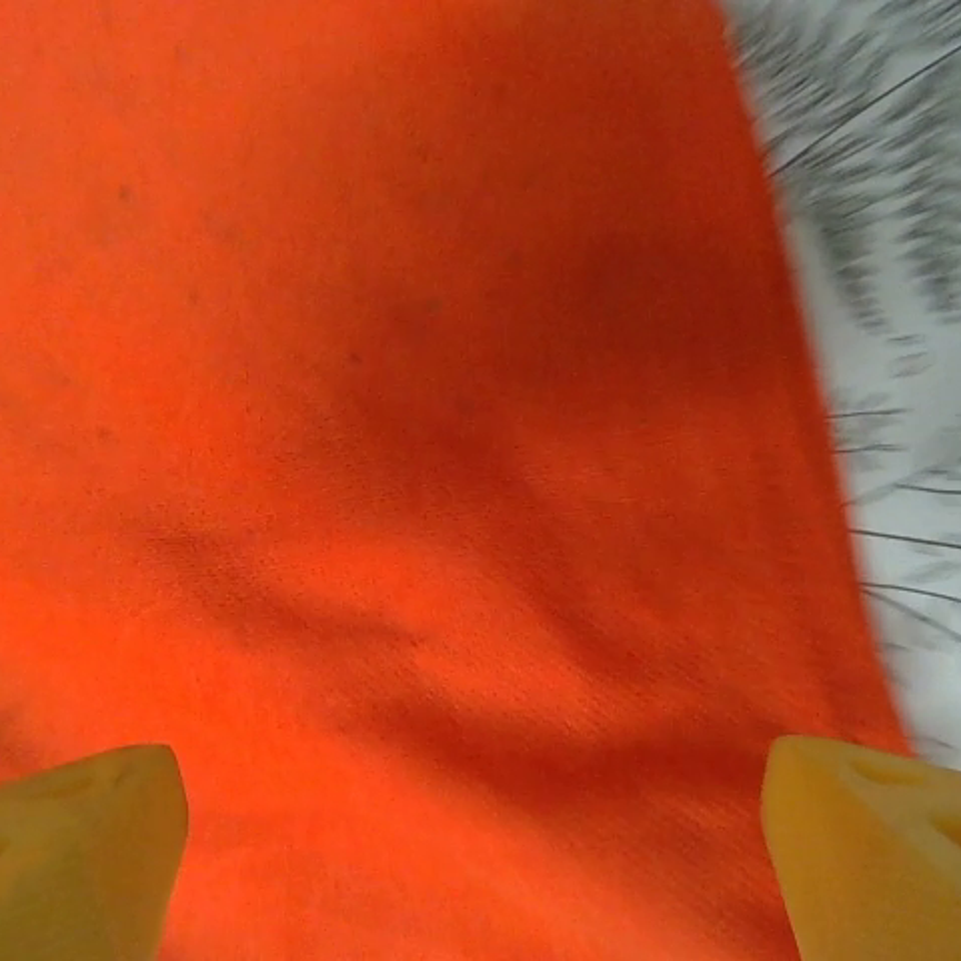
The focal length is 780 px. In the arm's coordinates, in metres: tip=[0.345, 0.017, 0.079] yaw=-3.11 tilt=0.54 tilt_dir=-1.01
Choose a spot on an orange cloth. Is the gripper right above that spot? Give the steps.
Orange cloth: pixel (319, 399)
Going straight down, the gripper lands at: (560, 671)
Offset right in the image ≈ -0.051 m
Offset up in the image ≈ 0.056 m
Image right, in the arm's axes = (cos(yaw), sin(yaw)) = (cos(-3.11), sin(-3.11)) = (-1.000, -0.032)
Image up, in the arm's axes = (-sin(yaw), cos(yaw)) = (0.032, -1.000)
Move = offset right × image right + offset up × image up = -0.051 × (-1.000, -0.032) + 0.056 × (0.032, -1.000) = (0.053, -0.054) m
New position = tip + move = (0.345, 0.017) + (0.053, -0.054) = (0.398, -0.037) m
Length of the move = √(0.053² + (-0.054)²) = 0.076 m
Lined up (within 0.02 m)? 0.076 ≥ 0.02, so no
